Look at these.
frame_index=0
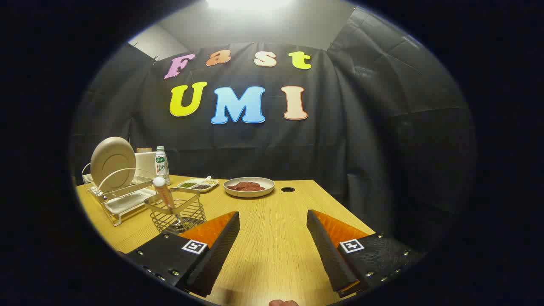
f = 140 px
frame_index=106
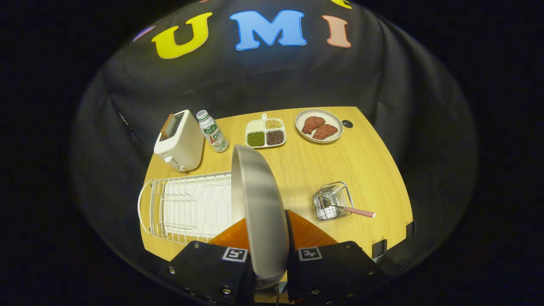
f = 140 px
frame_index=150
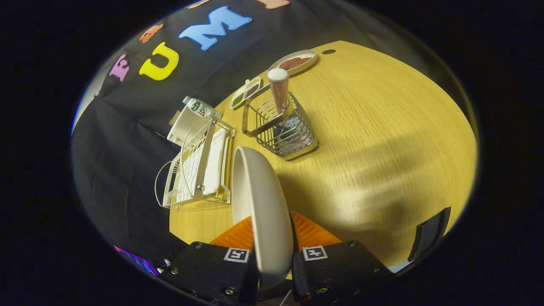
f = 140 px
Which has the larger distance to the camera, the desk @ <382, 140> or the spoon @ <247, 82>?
The spoon
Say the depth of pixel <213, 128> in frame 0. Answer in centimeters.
~79.1 centimeters
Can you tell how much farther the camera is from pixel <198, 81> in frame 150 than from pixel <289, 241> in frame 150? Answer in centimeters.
~53.0 centimeters
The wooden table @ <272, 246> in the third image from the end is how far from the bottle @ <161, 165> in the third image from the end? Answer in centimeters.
~56.3 centimeters
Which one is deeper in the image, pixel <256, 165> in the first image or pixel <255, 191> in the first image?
Pixel <256, 165> in the first image
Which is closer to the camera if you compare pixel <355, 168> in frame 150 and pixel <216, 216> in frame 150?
Pixel <355, 168> in frame 150
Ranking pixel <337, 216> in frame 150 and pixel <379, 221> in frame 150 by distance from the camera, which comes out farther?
Pixel <337, 216> in frame 150
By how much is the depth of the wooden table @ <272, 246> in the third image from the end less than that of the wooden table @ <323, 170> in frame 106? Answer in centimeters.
25.6 centimeters
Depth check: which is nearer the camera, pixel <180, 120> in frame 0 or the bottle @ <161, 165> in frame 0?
The bottle @ <161, 165> in frame 0
